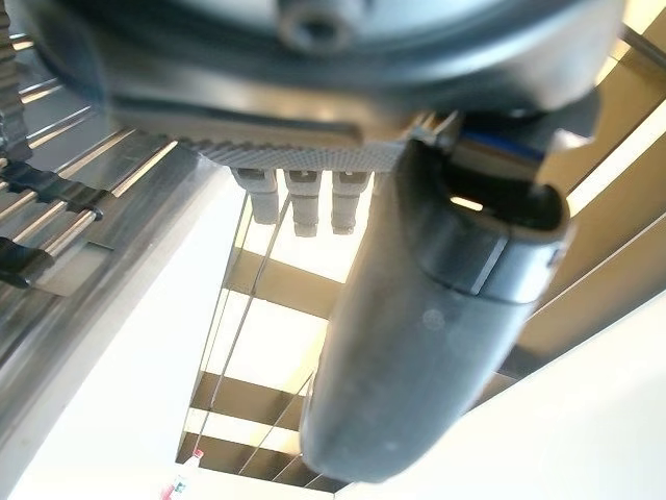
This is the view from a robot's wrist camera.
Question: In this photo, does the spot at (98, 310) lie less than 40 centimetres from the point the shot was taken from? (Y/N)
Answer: Y

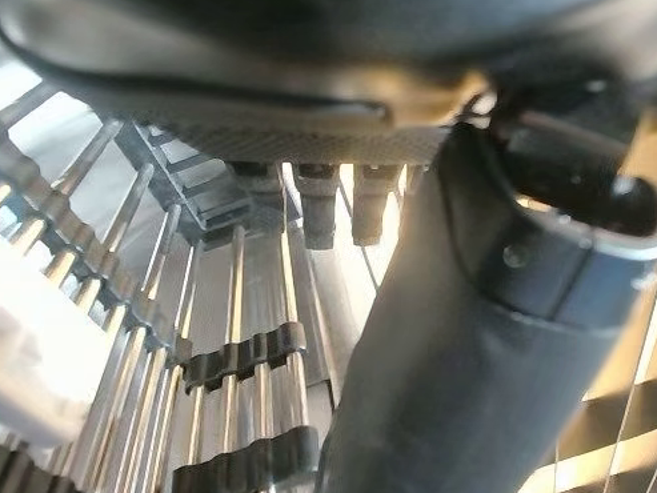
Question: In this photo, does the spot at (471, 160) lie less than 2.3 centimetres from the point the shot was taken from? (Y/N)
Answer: N

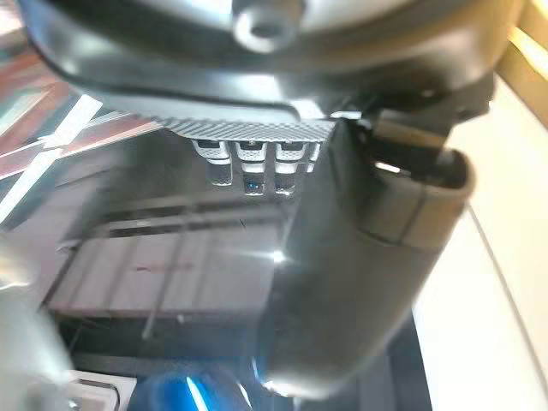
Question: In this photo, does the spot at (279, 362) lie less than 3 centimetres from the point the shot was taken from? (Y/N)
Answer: N

